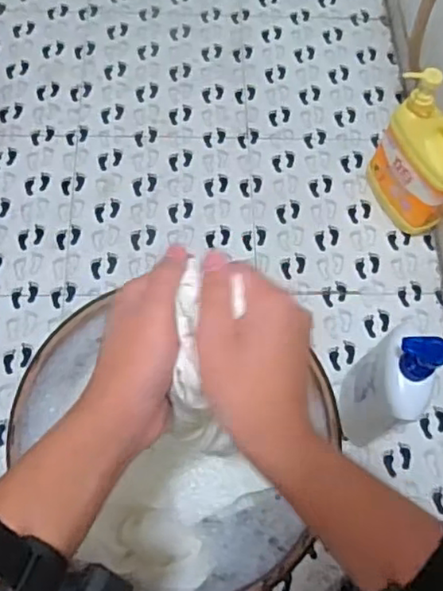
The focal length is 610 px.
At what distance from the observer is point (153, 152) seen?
3.467 feet

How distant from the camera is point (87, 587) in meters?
0.345

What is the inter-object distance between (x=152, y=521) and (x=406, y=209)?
62.7 centimetres

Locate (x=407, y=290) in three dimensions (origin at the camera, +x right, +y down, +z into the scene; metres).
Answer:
(0.299, -0.009, 0.985)

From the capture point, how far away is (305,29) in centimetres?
119.0

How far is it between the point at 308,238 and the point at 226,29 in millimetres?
480

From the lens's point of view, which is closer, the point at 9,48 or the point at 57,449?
the point at 57,449

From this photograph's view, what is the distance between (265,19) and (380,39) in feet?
0.762

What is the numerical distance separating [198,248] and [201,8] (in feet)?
1.772

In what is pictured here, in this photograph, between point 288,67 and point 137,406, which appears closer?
point 137,406

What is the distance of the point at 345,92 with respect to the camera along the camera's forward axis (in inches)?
44.63

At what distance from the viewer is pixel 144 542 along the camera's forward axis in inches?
23.12

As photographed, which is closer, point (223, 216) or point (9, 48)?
point (223, 216)

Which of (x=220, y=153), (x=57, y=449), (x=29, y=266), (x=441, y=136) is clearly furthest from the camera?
(x=220, y=153)

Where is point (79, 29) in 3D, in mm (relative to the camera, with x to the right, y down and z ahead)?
(-276, -518, 1150)

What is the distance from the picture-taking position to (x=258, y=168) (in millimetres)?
1057

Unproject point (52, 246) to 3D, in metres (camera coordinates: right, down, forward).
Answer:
(-0.273, -0.081, 0.971)

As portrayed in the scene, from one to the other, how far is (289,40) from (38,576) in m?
1.100

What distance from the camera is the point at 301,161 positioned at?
106.9 centimetres

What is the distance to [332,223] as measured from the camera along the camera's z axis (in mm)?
1027

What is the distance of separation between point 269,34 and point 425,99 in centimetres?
44.4

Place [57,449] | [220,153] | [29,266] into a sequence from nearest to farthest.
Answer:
[57,449] → [29,266] → [220,153]

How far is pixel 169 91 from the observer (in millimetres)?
1106
